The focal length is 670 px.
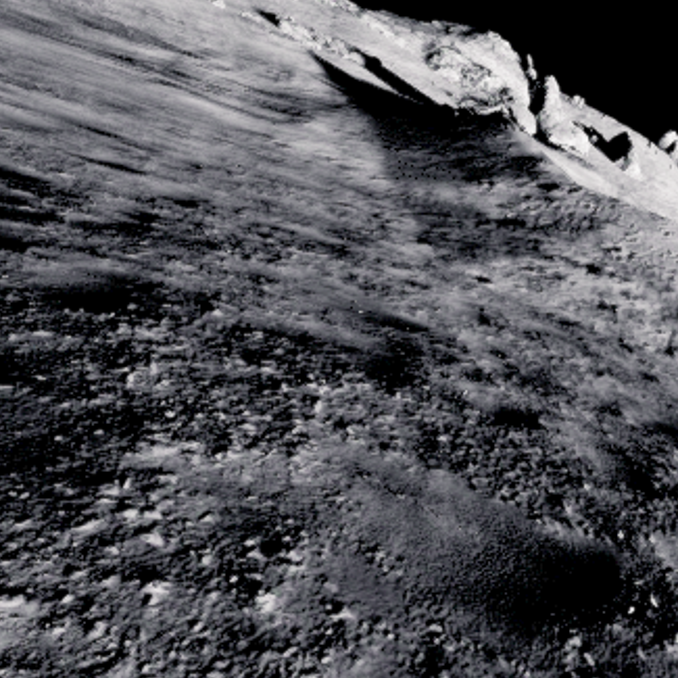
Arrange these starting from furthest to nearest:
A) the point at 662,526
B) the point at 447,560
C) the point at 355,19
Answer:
1. the point at 355,19
2. the point at 662,526
3. the point at 447,560

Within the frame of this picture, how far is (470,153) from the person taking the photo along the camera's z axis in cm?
2215

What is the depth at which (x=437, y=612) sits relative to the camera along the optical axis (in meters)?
2.59

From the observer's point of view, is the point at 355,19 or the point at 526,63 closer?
the point at 355,19

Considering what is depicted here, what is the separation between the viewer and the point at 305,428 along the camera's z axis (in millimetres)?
3669

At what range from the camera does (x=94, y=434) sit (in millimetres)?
2833

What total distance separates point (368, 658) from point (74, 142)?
26.4 feet

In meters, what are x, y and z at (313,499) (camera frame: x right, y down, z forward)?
(-0.09, 0.67, 3.02)

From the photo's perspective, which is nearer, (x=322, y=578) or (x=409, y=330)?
(x=322, y=578)

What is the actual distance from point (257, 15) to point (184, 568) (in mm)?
38594

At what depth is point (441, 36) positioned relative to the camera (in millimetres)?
48653

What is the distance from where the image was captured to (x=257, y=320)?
5.15 meters

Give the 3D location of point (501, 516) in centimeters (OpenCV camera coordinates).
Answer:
(87, 91, 358)

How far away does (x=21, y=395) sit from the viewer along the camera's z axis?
2921 millimetres

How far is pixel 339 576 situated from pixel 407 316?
5190 millimetres

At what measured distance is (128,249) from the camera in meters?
5.63

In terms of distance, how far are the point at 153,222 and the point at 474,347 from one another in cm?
369

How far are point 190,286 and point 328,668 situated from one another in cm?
360

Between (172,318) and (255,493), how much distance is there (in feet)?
6.18

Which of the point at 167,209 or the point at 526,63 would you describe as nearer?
the point at 167,209

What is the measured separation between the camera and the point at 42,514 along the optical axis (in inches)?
90.4

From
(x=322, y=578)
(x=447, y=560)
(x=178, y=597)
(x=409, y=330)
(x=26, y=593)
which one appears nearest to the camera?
(x=26, y=593)

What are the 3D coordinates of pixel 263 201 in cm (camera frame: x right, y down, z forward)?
(-112, -217, 1033)
